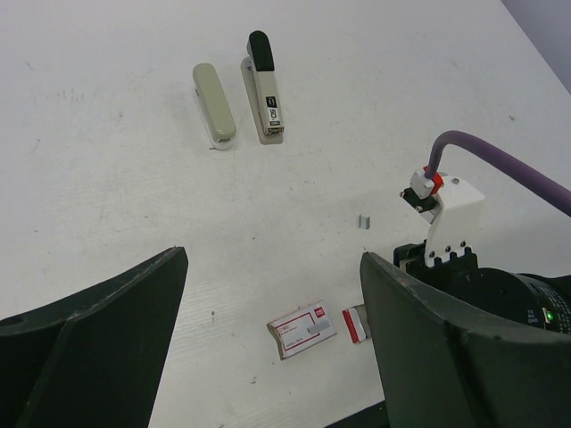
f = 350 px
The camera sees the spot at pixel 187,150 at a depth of 44.3 centimeters.
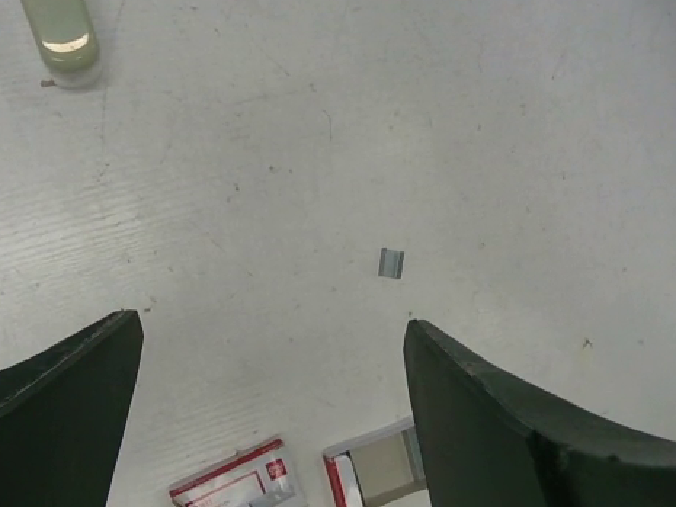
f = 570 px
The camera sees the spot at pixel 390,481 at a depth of 34.6 centimeters.
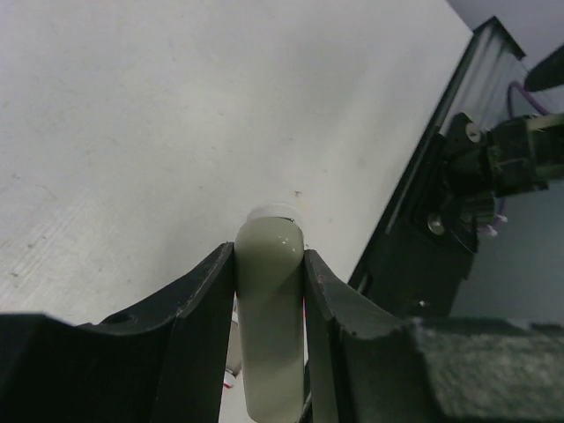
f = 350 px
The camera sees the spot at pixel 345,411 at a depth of 6.4 centimeters.
